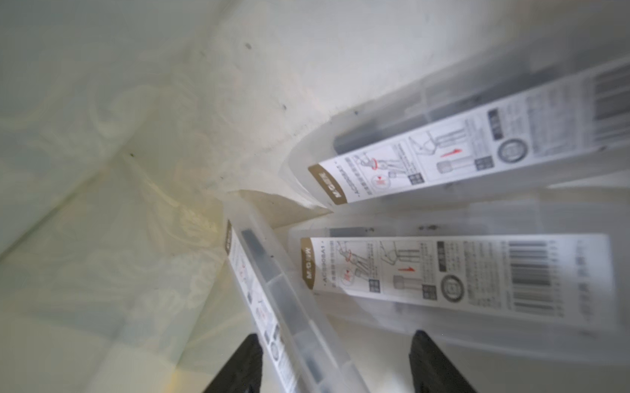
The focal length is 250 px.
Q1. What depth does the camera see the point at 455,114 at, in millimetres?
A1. 76 millimetres from the camera.

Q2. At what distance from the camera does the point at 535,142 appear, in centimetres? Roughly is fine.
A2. Maybe 7 centimetres.

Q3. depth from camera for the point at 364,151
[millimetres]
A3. Looks like 99 millimetres.

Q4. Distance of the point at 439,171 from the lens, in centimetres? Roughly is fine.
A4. Maybe 9 centimetres.

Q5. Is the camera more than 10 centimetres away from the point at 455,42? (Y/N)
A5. N

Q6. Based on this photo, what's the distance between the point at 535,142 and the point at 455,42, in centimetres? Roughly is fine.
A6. Roughly 4 centimetres in a straight line.

